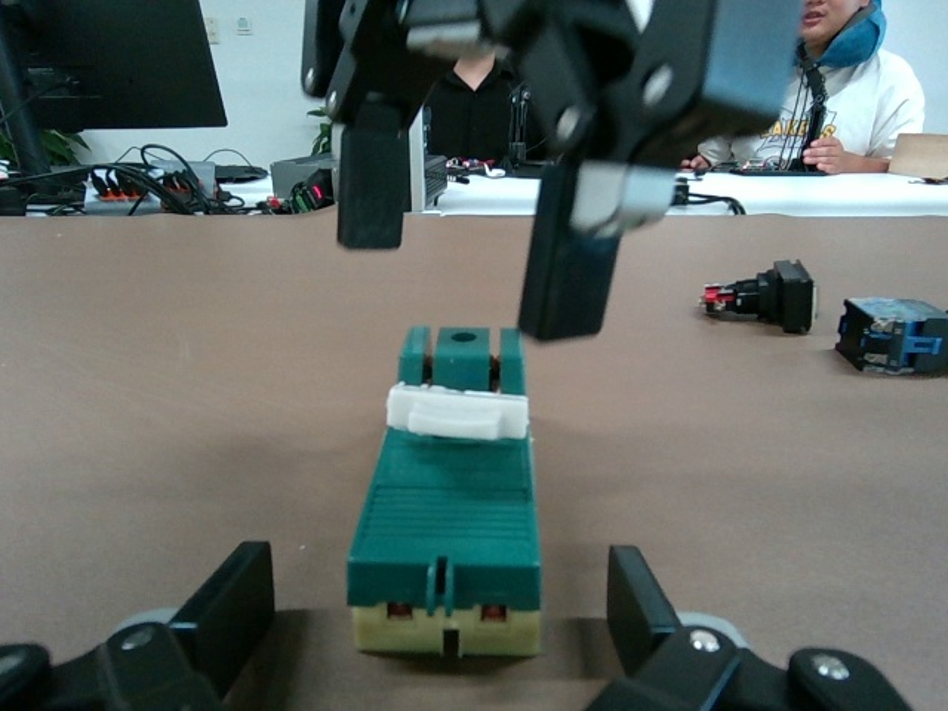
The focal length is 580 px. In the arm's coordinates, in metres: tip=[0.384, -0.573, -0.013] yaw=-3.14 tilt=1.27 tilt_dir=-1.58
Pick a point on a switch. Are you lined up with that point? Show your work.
Switch: pixel (445, 519)
Where the gripper would land if lowered vertically: (442, 579)
Gap right in the picture ~ 0.002 m
Gap up in the picture ~ -0.015 m (measured in the arm's xy plane; from this camera angle, the point appears above the landing spot)
Picture right, in the arm's axes = (cos(yaw), sin(yaw)) = (cos(-3.14), sin(-3.14)) = (-1.000, -0.002)
Picture up, in the arm's axes = (-sin(yaw), cos(yaw)) = (0.002, -1.000)
Move = gap right * picture right + gap up * picture up = 0.002 * (-1.000, -0.002) + (-0.015) * (0.002, -1.000) = (-0.002, 0.015) m
New position = tip + move = (0.384, -0.573) + (-0.002, 0.015) = (0.382, -0.558) m
Distance to move = sqrt((-0.002)**2 + 0.015**2) = 0.015 m
Lined up (within 0.02 m)? 0.015 < 0.02, so yes
